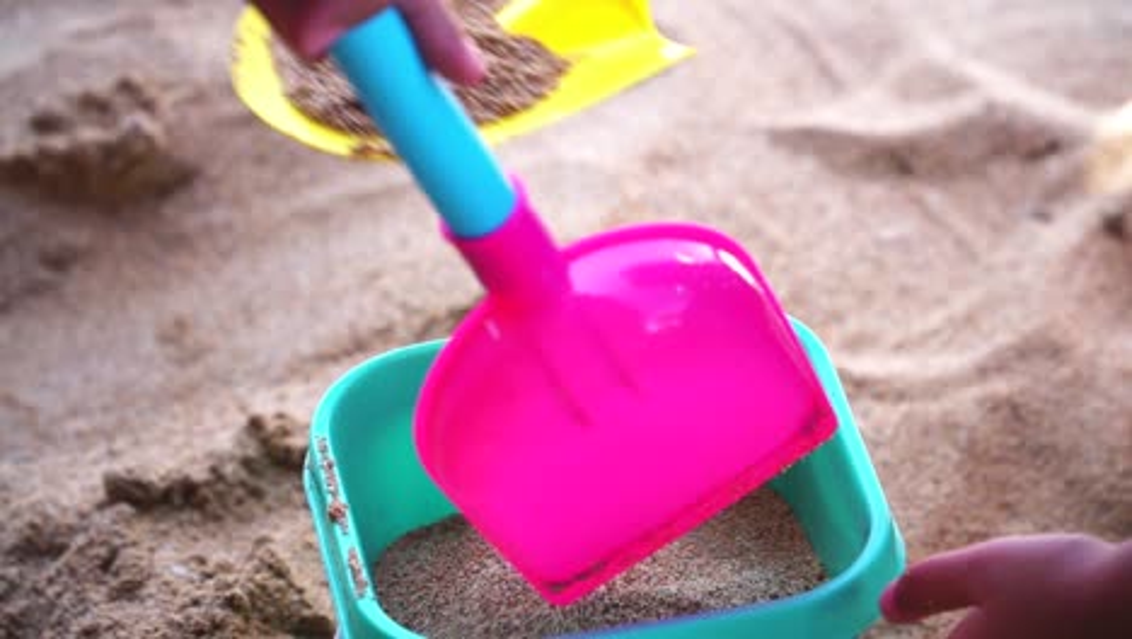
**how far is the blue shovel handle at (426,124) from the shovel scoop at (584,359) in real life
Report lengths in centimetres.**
10.5cm

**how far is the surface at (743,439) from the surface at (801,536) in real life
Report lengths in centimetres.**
12.6cm

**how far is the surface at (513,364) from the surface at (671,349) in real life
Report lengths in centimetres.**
5.7cm

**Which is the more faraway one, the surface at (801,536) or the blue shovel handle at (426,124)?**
the surface at (801,536)

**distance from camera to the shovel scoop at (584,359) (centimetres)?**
67.7cm

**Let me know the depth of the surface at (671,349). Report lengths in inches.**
26.7in

